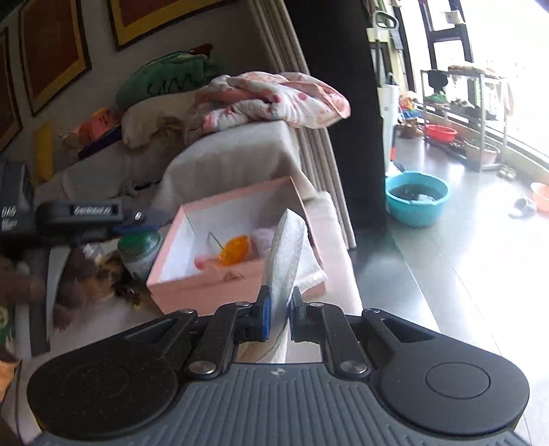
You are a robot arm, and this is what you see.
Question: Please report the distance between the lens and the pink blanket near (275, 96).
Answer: Somewhere near 54.2 centimetres.

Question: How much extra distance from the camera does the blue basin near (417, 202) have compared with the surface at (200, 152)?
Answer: I'd say 57.7 centimetres.

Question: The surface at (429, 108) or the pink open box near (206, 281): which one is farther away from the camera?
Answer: It would be the surface at (429, 108).

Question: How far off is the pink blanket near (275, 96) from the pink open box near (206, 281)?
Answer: Around 46.8 centimetres, point to point.

